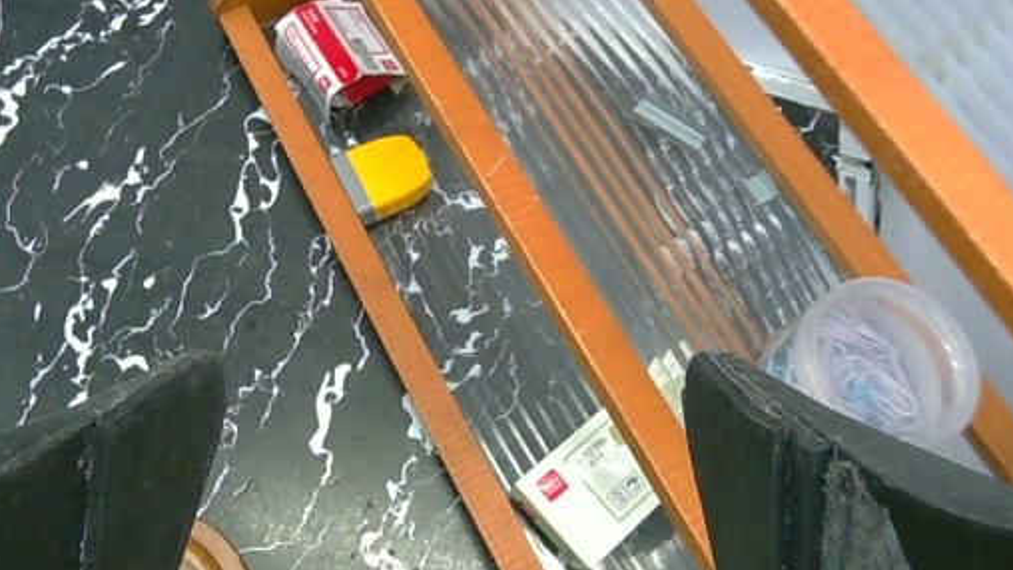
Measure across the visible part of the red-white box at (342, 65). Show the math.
Actual size ≈ 7.1 cm
Opposite edges: (304, 5), (364, 99)
Size in pixels = √((364 - 304)² + (99 - 5)²) = 112 px
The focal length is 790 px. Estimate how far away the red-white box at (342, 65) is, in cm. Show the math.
Distance = focal length · actual size / size in pixels = 790 · 7.1 / 112 = 50.1 cm
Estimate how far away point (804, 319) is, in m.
0.267
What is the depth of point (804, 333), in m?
0.264
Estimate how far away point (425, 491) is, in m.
0.419
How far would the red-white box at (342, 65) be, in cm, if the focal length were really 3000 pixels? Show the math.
Distance = focal length · actual size / size in pixels = 3000 · 7.1 / 112 = 190.2 cm
